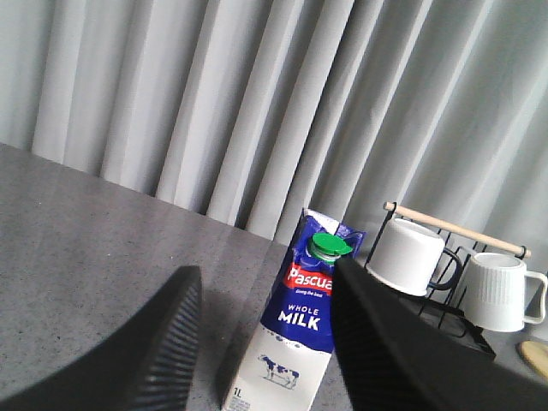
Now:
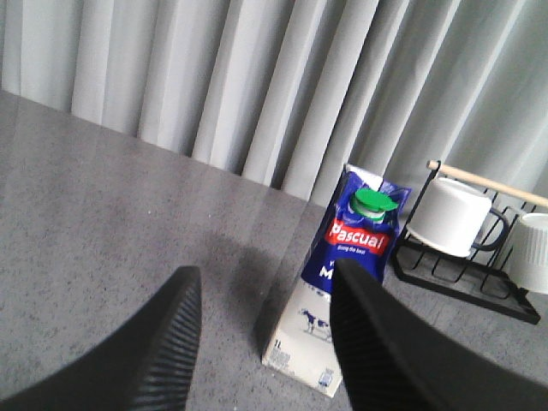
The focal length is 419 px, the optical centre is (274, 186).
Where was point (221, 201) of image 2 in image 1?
[184, 242]
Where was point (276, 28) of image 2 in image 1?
[240, 74]
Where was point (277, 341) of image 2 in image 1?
[237, 389]
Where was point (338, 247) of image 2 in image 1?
[296, 290]
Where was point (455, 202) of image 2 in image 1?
[411, 242]
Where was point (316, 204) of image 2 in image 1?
[280, 243]
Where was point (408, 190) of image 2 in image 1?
[362, 233]
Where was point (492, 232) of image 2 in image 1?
[447, 271]
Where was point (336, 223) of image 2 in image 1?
[294, 267]
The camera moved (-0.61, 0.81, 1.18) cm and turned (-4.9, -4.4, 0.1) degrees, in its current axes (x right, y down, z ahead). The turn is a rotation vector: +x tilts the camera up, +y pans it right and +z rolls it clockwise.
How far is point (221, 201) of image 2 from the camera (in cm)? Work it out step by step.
Match in image 1: (184, 242)
Lens distortion: small
Without the rotation = (184, 242) rotated by (4.9, 4.4, -0.1) degrees = (218, 205)
Shift in y = 205 - 201 = 4 px, too small to triangulate
Depth ≈ 69.9 cm
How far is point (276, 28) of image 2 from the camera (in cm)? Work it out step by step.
Match in image 1: (240, 74)
Lens distortion: small
Without the rotation = (240, 74) rotated by (4.9, 4.4, -0.1) degrees = (272, 35)
Shift in y = 35 - 28 = 7 px, too small to triangulate
Depth ≈ 75.0 cm
